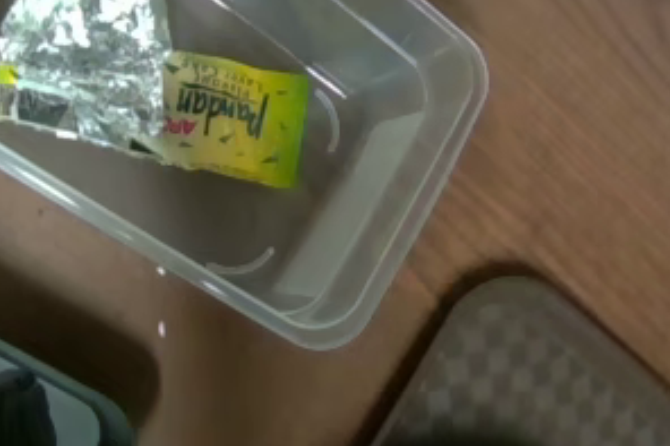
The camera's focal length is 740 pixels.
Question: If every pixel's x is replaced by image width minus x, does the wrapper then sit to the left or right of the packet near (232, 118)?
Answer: right

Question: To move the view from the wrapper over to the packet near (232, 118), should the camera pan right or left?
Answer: right

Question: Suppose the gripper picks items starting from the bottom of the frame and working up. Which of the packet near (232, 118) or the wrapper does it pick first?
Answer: the packet

